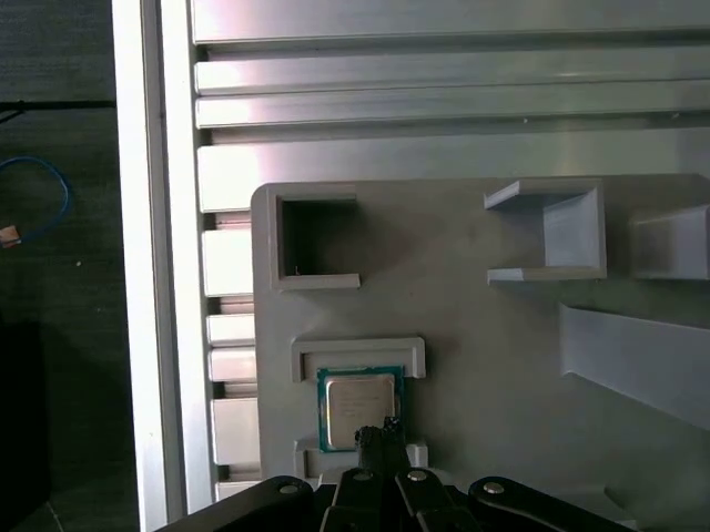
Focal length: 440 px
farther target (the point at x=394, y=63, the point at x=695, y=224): the point at x=394, y=63
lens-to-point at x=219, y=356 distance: 208 mm
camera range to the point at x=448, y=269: 203 mm
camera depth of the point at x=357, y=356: 193 mm
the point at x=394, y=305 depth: 203 mm
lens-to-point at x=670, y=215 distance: 183 mm
